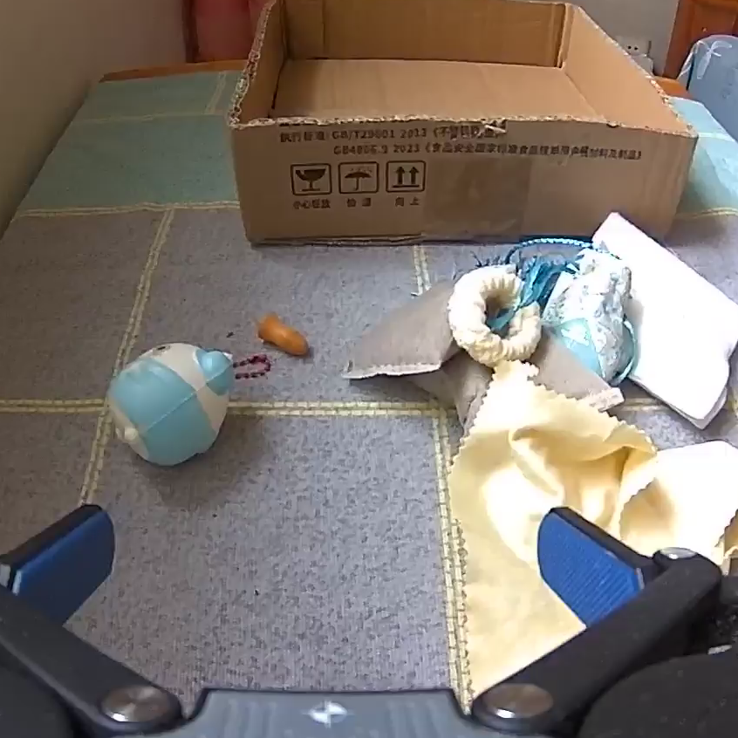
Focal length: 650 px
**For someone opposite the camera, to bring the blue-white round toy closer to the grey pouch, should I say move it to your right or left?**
left

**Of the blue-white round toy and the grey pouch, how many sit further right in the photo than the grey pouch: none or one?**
none

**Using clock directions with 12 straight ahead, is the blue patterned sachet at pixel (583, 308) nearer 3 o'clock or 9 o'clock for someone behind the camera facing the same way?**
3 o'clock

